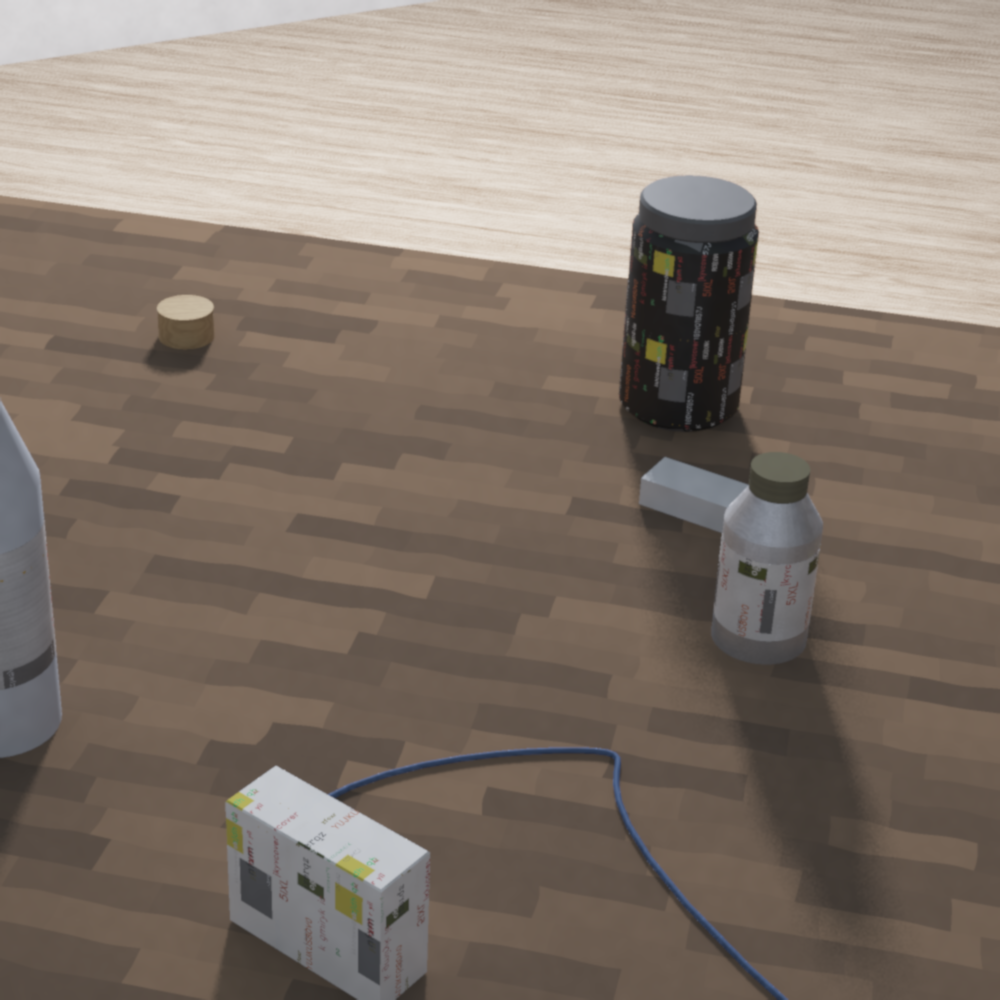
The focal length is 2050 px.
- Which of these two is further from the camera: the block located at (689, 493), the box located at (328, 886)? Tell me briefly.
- The block is the more distant one.
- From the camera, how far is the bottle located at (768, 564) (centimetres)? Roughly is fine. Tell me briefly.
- Its depth is about 104 centimetres.
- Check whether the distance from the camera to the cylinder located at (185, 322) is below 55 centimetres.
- no
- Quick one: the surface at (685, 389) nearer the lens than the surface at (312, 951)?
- no
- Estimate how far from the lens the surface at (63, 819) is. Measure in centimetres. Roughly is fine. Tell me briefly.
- Close to 95 centimetres.
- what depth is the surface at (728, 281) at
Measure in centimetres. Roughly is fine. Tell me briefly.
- Close to 122 centimetres.
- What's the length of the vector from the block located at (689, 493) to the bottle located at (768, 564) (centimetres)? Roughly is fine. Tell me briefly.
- Roughly 15 centimetres.
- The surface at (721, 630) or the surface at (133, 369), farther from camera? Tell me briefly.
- It would be the surface at (133, 369).
